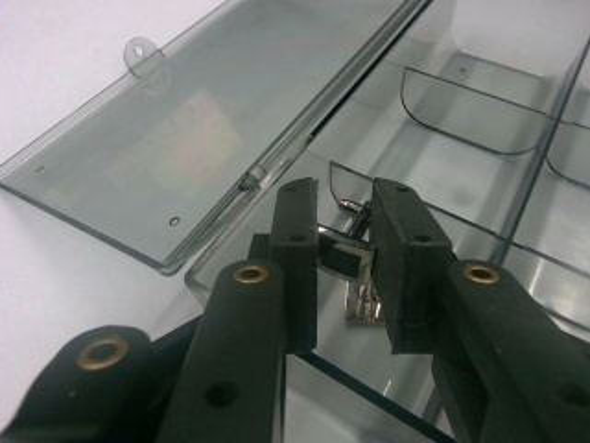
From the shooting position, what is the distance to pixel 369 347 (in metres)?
0.12

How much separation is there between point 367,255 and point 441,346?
2.8cm

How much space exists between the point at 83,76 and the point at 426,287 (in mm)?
209

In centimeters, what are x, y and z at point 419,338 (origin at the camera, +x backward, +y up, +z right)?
(-8.1, -2.4, 2.6)

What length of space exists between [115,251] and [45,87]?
115 millimetres

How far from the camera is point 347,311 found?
0.415ft

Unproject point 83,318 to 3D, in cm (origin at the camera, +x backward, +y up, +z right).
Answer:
(-13.6, -3.2, -6.9)

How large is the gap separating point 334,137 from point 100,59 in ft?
0.46

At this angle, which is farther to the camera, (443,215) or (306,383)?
(443,215)

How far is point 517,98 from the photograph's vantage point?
0.18 m

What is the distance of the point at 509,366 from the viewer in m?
0.05

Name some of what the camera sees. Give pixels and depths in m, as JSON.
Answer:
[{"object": "lid", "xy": [194, 137], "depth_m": 0.181}]

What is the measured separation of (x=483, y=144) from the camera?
161 mm

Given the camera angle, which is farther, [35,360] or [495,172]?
[495,172]

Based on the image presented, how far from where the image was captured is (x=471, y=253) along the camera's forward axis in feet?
0.44

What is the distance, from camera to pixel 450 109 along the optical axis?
16.5 centimetres

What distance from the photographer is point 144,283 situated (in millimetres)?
142

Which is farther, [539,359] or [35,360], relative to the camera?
[35,360]
